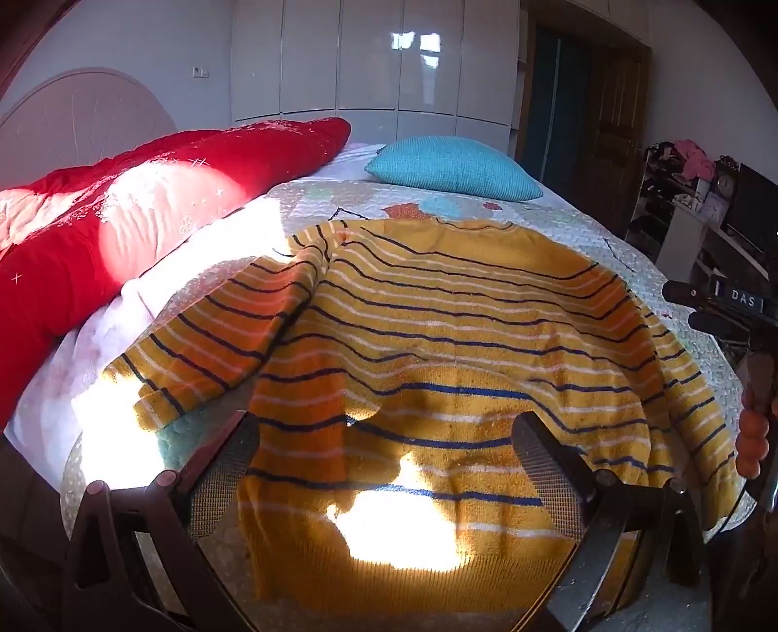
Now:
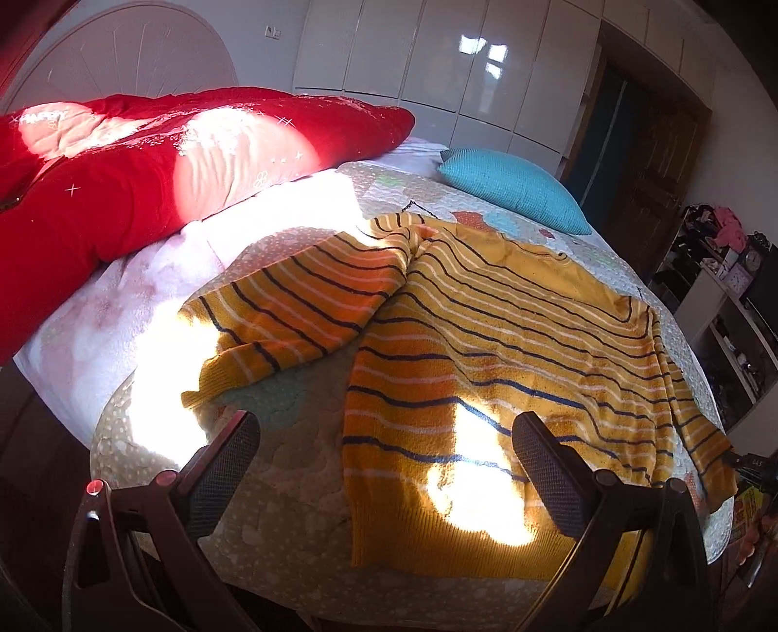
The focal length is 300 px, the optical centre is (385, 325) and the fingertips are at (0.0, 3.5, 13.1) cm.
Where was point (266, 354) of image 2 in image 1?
[171, 398]
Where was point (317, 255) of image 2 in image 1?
[231, 288]
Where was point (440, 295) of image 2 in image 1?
[352, 301]
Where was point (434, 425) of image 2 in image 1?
[324, 448]
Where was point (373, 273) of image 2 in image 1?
[279, 294]
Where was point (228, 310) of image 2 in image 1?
[148, 361]
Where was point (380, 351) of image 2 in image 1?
[280, 375]
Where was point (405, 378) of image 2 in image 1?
[302, 400]
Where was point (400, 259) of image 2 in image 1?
[306, 273]
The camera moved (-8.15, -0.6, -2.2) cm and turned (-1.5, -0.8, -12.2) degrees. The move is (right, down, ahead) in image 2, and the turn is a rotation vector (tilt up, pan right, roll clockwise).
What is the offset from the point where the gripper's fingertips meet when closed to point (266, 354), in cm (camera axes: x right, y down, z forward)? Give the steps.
Same point in image 1: (171, 398)
Lens distortion: too large to triangulate
Depth by eye ≈ 20.5 cm
Right of the camera ≈ -8.7 cm
Down from the camera ≈ 2.1 cm
From the fingertips = (right, down, depth) - fingertips = (-8.7, 2.1, 20.5) - (0.0, 3.5, 13.1) = (-8.7, -1.4, 7.4) cm
Between the fingers? no
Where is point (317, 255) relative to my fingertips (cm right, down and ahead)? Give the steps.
Same point in image 1: (231, 288)
Lens distortion: too large to triangulate
Depth by eye ≈ 33.6 cm
Right of the camera ≈ -7.9 cm
Down from the camera ≈ -8.1 cm
From the fingertips = (right, down, depth) - fingertips = (-7.9, -8.1, 33.6) - (0.0, 3.5, 13.1) = (-7.9, -11.6, 20.5) cm
Between the fingers? no
